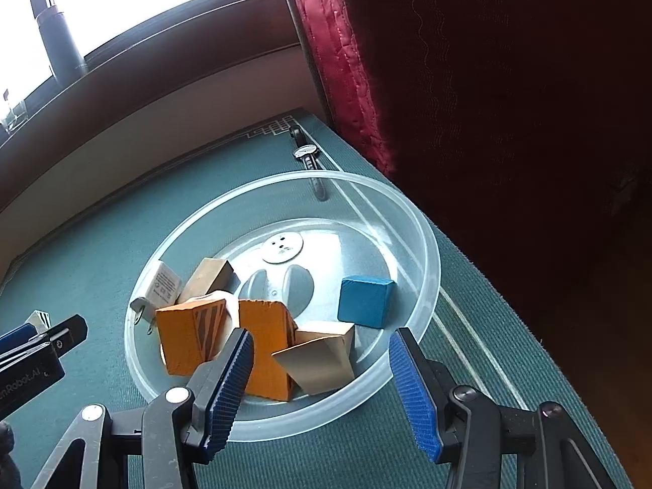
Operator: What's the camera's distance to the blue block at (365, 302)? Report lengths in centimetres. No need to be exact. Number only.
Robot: 19
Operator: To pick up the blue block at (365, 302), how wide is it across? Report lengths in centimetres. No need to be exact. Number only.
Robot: 3
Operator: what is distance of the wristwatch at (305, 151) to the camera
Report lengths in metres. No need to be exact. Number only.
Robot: 0.37
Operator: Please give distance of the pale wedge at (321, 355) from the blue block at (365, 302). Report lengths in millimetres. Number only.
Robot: 51
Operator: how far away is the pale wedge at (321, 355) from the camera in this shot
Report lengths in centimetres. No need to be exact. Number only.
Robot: 15
